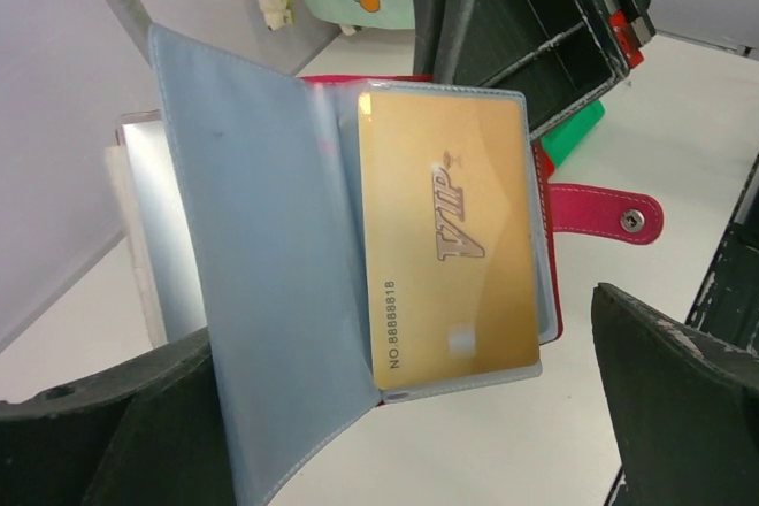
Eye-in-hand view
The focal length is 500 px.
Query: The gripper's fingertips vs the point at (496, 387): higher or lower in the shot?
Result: Higher.
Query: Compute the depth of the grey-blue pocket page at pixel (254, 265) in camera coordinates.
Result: 4.3 in.
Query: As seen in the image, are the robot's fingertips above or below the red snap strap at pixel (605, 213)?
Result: Below.
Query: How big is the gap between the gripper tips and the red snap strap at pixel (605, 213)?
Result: 3.4 in.
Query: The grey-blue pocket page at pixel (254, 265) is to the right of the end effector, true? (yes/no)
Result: No.
